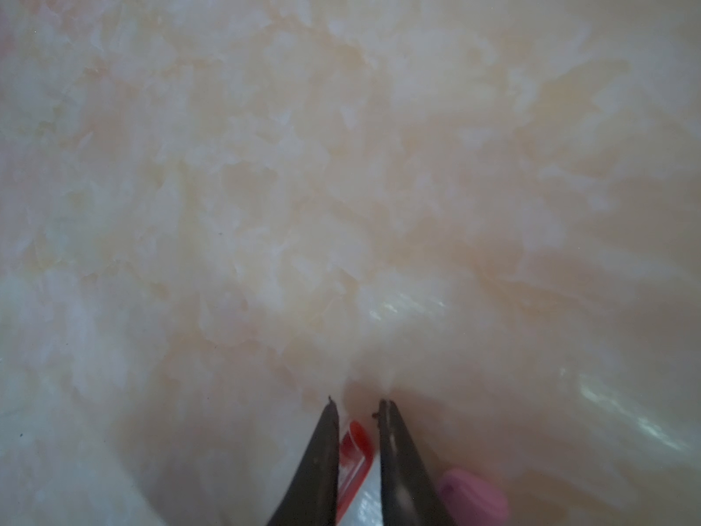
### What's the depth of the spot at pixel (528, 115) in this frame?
About 0.085 metres from the camera.

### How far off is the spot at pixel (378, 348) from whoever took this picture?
0.102 metres or so.

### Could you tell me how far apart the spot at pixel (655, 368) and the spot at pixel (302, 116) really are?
Looks like 0.134 metres.

